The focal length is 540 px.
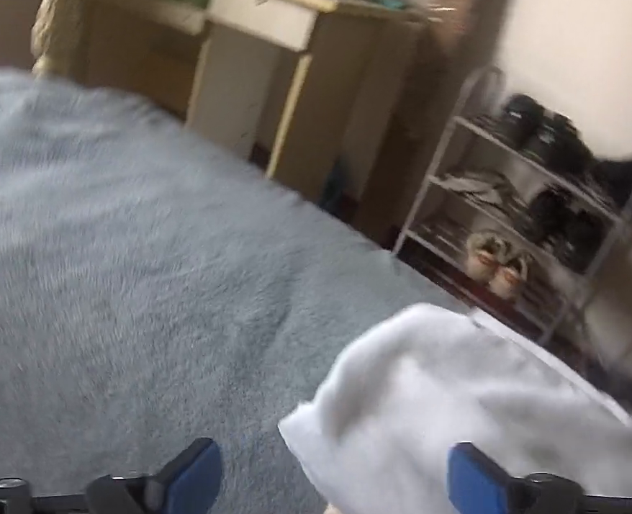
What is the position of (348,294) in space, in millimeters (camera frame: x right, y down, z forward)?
(29, 33, 489)

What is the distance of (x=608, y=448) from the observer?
294 mm

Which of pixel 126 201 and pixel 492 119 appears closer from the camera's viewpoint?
pixel 126 201

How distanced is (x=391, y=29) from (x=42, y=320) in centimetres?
116.0

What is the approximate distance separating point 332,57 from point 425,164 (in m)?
0.37

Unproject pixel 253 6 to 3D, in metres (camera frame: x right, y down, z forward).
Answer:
(-0.130, -0.523, 1.042)

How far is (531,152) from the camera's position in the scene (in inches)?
41.87

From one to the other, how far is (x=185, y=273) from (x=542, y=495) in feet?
1.28

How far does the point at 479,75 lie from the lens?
3.682 ft

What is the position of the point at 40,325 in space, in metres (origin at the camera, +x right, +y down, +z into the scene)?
(-0.194, 0.043, 0.347)

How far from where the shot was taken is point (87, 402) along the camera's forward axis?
30.9 centimetres

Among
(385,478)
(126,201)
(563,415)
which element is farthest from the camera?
(126,201)

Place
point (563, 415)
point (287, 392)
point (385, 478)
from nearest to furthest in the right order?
point (385, 478)
point (563, 415)
point (287, 392)

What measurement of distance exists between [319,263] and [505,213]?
31.59 inches

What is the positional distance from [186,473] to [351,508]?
0.577 feet

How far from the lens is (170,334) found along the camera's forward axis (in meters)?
0.38

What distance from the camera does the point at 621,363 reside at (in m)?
1.28

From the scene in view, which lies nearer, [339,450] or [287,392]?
[339,450]

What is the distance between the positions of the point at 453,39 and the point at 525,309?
0.67 meters

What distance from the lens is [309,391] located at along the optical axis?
1.219ft

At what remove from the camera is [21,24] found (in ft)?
3.83

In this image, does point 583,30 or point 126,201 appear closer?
point 126,201

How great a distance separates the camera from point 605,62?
1.10m
